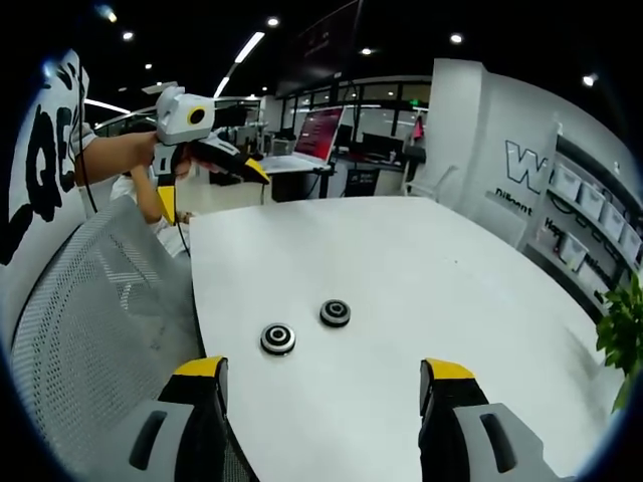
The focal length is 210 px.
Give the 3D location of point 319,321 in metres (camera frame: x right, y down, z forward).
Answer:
(-0.005, 0.092, 0.289)

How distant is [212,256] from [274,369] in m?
0.264

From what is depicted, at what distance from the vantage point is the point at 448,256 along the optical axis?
1.712 feet

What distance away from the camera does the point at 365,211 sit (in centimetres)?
70.2

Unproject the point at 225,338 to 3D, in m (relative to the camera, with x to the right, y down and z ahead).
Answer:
(-0.126, 0.106, 0.238)

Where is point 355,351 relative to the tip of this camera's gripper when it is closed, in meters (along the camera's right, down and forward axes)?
(0.037, 0.062, 0.128)

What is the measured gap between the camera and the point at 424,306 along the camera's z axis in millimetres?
340

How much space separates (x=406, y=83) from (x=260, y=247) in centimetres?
384.9

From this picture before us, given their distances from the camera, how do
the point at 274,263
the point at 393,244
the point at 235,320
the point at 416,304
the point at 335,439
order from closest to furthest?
1. the point at 335,439
2. the point at 235,320
3. the point at 416,304
4. the point at 274,263
5. the point at 393,244

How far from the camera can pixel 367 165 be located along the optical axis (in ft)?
6.659

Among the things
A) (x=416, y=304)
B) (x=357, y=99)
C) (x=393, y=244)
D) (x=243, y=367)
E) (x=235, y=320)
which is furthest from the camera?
(x=357, y=99)

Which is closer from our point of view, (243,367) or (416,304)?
(243,367)

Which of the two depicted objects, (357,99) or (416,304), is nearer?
(416,304)

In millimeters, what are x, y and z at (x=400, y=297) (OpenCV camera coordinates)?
(136, 74, 355)

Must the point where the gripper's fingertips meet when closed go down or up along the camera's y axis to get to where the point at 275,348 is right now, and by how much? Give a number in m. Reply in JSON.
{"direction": "down", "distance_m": 0.045}

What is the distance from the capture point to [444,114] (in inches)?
68.33

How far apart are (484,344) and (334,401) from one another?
28.0 cm

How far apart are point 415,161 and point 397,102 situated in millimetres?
1645

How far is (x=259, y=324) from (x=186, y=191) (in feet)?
11.616

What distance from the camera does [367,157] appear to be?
89.30 inches

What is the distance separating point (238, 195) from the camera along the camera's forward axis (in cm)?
280.9

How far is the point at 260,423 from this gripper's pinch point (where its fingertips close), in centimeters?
13.1

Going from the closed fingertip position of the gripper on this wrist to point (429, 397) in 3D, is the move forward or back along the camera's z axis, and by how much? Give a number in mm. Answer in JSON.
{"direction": "back", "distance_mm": 24}

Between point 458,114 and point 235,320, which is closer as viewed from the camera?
point 235,320

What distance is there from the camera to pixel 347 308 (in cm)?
29.2

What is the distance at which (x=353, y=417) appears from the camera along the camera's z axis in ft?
0.581

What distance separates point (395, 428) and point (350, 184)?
2.157m
